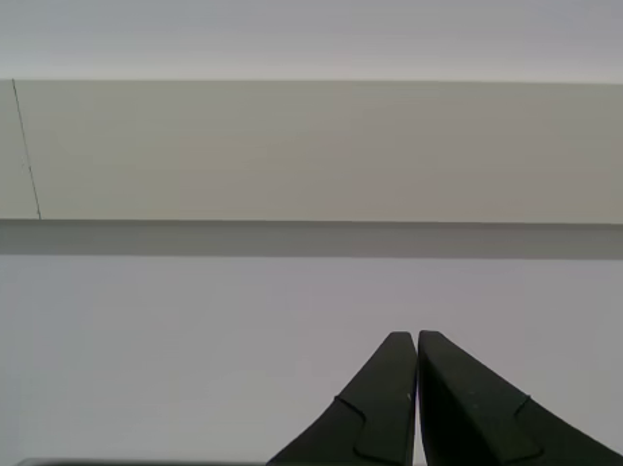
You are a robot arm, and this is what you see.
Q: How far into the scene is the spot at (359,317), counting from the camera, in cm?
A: about 47.7 cm
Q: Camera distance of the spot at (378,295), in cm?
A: about 46.9 cm
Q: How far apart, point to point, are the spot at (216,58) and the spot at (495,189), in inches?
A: about 9.2 in
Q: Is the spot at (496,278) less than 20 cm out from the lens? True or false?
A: false
